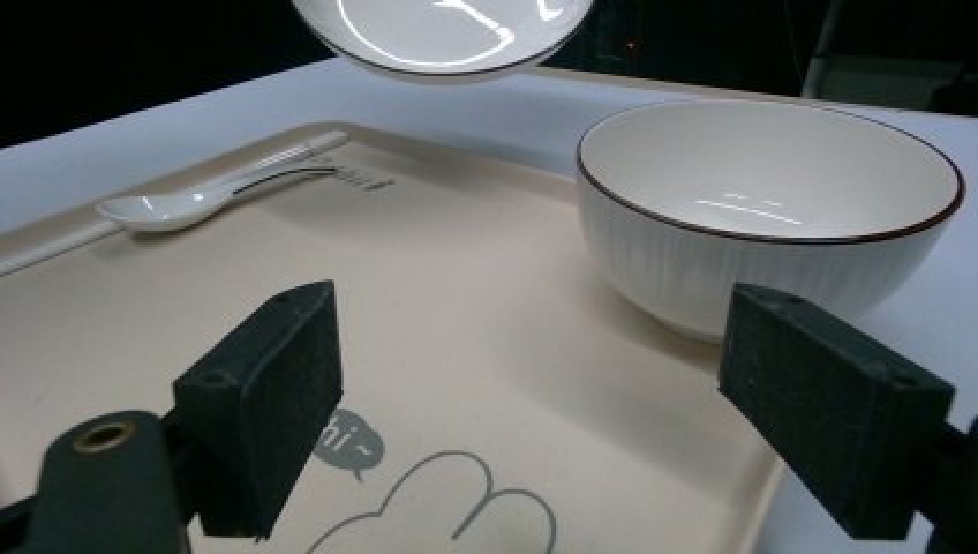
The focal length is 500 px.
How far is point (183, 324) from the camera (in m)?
0.222
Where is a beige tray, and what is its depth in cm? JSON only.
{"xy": [531, 398], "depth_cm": 17.3}
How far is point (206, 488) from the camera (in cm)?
6.4
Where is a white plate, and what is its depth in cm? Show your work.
Pixel: (423, 40)
Endpoints: (326, 41), (563, 41)
Size in the image = 563 - 326 = 237 px
Real size ~ 13.7 cm
Distance from the camera = focal length * real size / size in the image = 500 * 13.7 / 237 = 28.9 cm
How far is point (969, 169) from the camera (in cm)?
28.4
